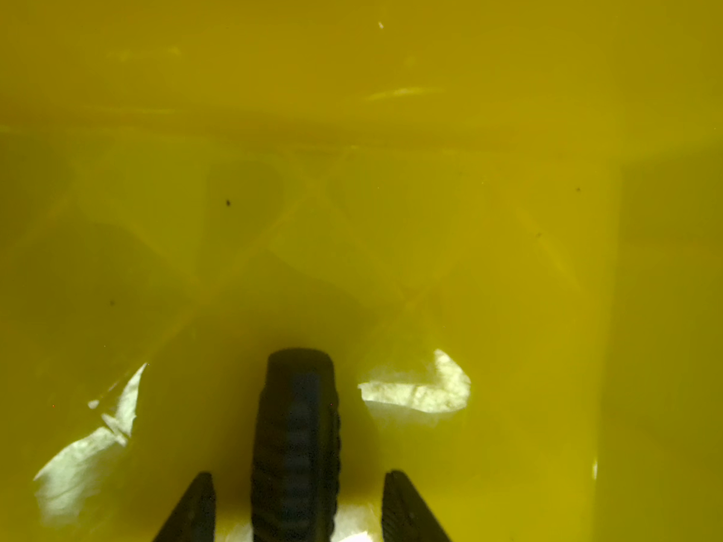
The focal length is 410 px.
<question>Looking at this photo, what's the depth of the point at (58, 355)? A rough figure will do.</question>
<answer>The depth is 3 inches.</answer>
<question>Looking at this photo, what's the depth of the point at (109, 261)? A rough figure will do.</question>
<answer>The depth is 3 inches.</answer>
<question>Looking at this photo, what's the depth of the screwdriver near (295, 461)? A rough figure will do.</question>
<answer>The depth is 3 inches.</answer>
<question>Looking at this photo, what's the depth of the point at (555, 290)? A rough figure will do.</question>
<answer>The depth is 4 inches.</answer>
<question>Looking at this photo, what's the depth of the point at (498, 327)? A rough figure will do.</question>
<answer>The depth is 4 inches.</answer>
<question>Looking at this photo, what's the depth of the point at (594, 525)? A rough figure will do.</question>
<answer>The depth is 5 inches.</answer>
